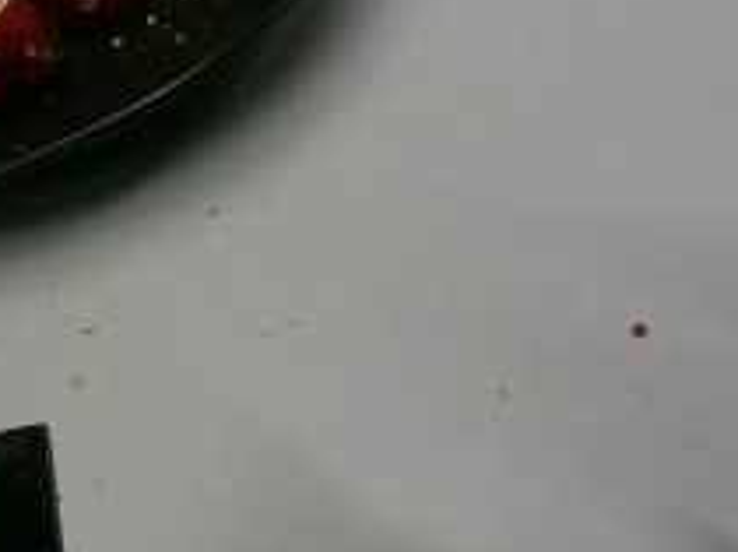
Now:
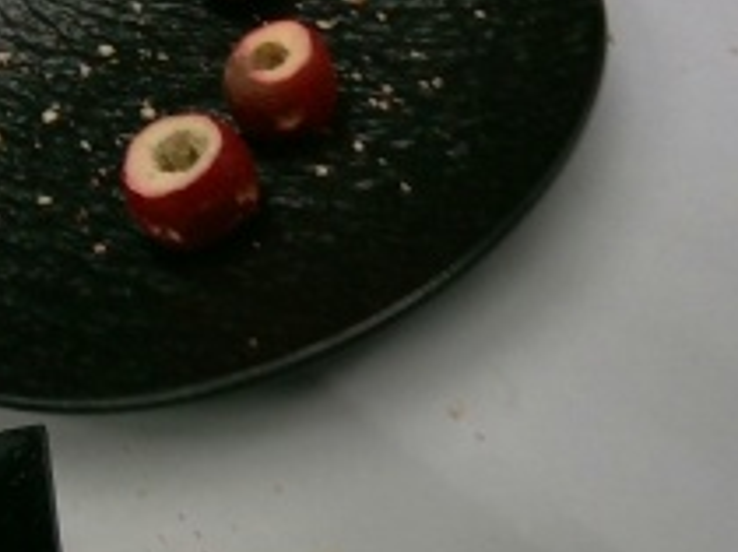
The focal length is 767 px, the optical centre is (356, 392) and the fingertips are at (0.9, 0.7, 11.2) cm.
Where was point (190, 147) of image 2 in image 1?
out of view
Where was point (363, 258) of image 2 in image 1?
[137, 85]
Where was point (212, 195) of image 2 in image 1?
[2, 46]
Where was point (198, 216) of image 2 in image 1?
out of view
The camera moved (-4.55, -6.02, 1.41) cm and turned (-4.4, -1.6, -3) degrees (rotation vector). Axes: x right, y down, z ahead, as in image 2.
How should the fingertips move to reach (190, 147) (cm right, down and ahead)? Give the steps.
Same point in image 1: out of view, so can't triangulate
Depth ≈ 17.2 cm
Right of the camera = (x − centre x) × depth ÷ focal length = (190 − 356) × 17.2 ÷ 767 = -3.7 cm
Down from the camera = (y − centre y) × depth ÷ focal length = (147 − 392) × 17.2 ÷ 767 = -5.5 cm
Offset = (right, down, depth) − fingertips = (-3.7, -5.5, 17.2) − (0.9, 0.7, 11.2) = (-4.6, -6.2, 6.0) cm
Is that point where the fingertips would close? no
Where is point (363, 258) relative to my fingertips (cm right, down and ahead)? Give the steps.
Same point in image 1: (137, 85)
Lens distortion: small
Corrected for the turn = (137, 85) rotated by (4.4, 1.6, 3) degrees = (171, 6)
Shift in y = 6 − 258 = -252 px
Pixels from centre = 6 − 392 = -386 px
Depth = (focal length × move down − pixels from centre × move ahead) ÷ shift = (767 × (-6.02) − (-386) × 1.41) ÷ (-252) = (-4617.34 − (-544.26)) ÷ (-252) = -4073.08 ÷ (-252) = 16.2 cm
Right of the camera = (x − centre x) × depth ÷ focal length = (363 − 356) × 16.2 ÷ 767 = 0.1 cm
Down from the camera = (y − centre y) × depth ÷ focal length = (258 − 392) × 16.2 ÷ 767 = -2.8 cm
Offset = (right, down, depth) − fingertips = (0.1, -2.8, 16.2) − (0.9, 0.7, 11.2) = (-0.8, -3.5, 5.0) cm
Is that point where the fingertips would close? no
